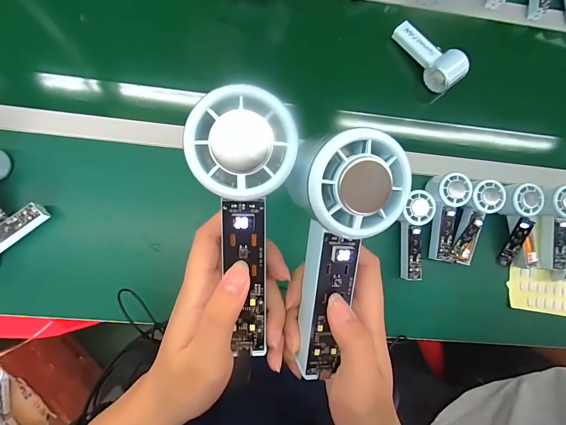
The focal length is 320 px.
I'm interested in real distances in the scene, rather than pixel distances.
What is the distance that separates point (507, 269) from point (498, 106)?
2.422 feet

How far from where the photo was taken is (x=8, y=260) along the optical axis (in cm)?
51.9

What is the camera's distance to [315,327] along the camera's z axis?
0.20 m

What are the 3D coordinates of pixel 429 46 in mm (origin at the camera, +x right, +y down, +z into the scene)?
(272, -308, 594)

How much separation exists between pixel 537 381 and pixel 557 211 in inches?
11.22

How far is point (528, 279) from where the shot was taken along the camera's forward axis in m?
0.59

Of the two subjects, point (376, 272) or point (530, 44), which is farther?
point (530, 44)

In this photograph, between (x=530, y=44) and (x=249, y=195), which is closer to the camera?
(x=249, y=195)

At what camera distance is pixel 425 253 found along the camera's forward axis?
0.58 metres

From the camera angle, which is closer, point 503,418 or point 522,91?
point 503,418

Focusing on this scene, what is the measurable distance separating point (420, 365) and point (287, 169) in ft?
2.43

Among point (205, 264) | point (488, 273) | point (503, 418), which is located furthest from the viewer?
point (488, 273)

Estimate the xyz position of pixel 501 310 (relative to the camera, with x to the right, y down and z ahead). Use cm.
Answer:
(40.3, 18.1, 59.1)

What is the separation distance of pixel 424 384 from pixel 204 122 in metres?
0.70

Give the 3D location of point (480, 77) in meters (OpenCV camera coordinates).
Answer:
(0.644, -0.441, 1.043)

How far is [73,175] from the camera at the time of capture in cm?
60.8

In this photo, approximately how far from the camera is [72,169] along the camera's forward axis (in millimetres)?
611

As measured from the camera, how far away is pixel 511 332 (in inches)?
23.46

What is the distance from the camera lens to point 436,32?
98.6cm

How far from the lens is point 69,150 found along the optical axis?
611 mm

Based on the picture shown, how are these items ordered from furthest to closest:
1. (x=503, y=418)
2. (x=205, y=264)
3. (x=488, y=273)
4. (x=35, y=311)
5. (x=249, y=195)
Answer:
(x=488, y=273)
(x=35, y=311)
(x=503, y=418)
(x=205, y=264)
(x=249, y=195)

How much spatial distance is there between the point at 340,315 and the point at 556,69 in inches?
44.58

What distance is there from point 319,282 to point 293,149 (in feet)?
0.27
